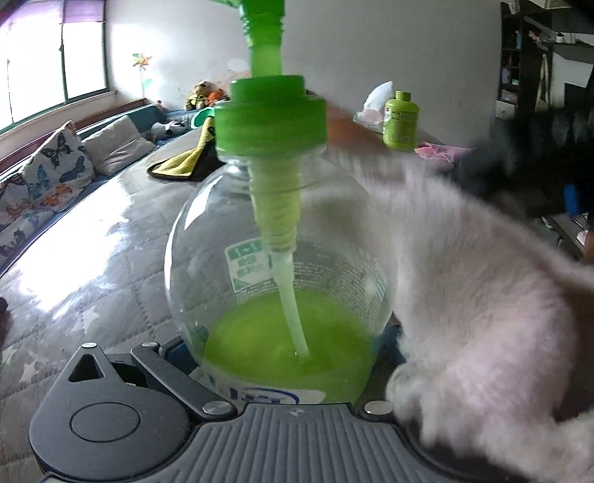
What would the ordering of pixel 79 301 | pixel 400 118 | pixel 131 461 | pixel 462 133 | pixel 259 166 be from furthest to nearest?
pixel 462 133, pixel 400 118, pixel 79 301, pixel 259 166, pixel 131 461

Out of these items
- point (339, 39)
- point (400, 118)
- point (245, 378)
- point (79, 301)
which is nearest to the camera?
point (245, 378)

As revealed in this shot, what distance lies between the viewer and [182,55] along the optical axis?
77.44 inches

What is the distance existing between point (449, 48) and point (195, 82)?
243.6cm

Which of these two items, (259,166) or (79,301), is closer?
(259,166)

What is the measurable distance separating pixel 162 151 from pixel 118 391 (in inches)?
23.77

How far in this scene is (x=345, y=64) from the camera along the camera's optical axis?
1.96 m

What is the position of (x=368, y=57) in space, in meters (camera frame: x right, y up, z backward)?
(0.600, 1.796, -1.880)

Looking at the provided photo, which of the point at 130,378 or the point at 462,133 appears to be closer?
the point at 130,378

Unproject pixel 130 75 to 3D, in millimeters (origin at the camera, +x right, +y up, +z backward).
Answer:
(-1826, 2017, -2054)

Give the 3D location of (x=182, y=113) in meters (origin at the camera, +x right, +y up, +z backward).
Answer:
(-1.102, 1.402, -2.174)

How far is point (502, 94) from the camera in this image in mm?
1740

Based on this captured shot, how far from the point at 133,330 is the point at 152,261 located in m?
0.08

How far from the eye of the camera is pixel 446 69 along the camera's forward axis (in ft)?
5.92

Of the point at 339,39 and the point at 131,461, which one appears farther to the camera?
the point at 339,39

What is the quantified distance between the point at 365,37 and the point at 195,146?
2.24 metres

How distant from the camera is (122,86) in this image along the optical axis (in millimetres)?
2130

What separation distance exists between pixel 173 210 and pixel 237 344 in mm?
252

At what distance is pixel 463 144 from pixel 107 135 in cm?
310.8

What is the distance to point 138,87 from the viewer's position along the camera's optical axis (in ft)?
7.08

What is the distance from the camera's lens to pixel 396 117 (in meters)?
0.44

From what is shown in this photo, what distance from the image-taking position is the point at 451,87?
190.1 cm

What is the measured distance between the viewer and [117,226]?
268 millimetres
